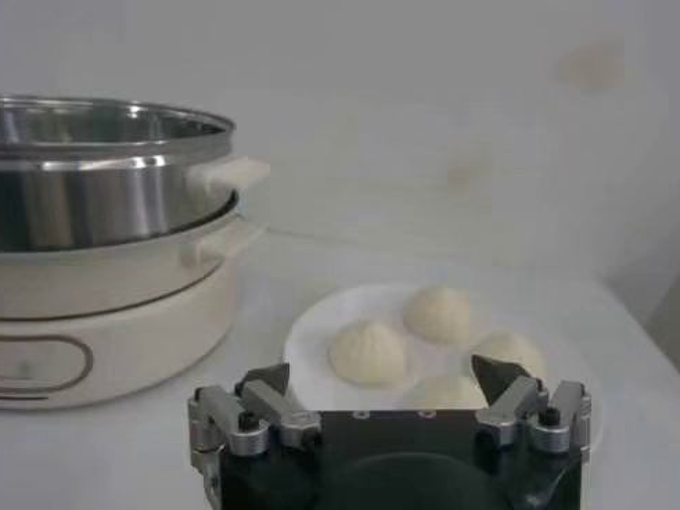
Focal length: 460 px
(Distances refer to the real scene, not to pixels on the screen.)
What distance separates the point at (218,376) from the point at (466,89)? 528 millimeters.
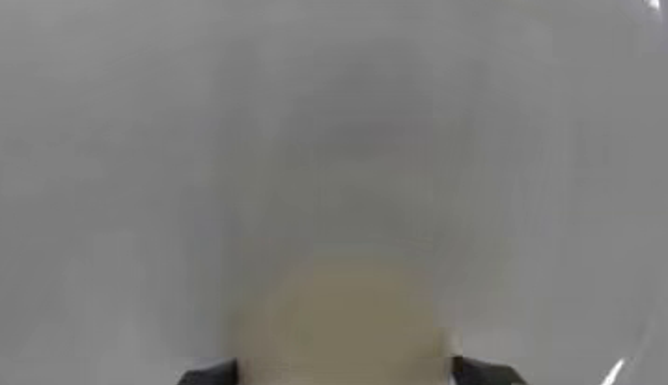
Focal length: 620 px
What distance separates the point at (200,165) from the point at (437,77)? 97 millimeters.
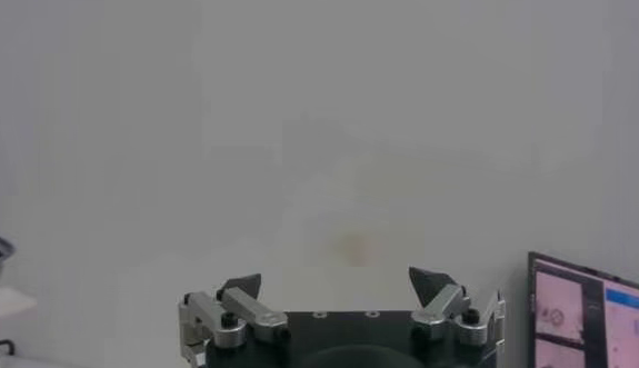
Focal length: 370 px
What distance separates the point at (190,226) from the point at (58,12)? 456 millimeters.
